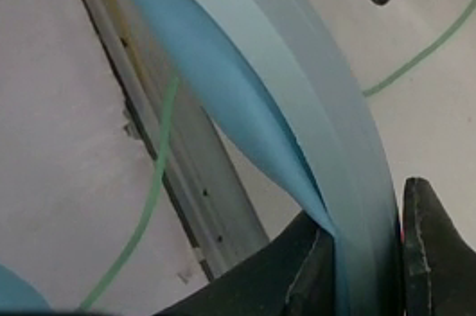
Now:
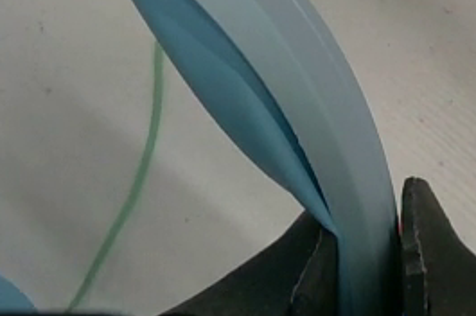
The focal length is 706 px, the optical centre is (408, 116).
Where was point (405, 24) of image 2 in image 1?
out of view
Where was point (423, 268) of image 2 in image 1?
on the gripper
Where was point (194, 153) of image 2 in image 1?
out of view
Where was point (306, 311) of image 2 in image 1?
on the gripper
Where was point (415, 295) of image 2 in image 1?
on the gripper
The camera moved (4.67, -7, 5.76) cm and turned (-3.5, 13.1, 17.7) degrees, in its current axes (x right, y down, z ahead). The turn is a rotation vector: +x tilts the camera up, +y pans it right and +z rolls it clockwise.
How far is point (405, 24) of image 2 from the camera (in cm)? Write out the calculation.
Same point in image 1: out of view, so can't triangulate
Depth by eye ≈ 35.9 cm
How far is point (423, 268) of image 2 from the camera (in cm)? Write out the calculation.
Same point in image 1: it moves with the camera, so can't triangulate
Depth by eye ≈ 9.8 cm
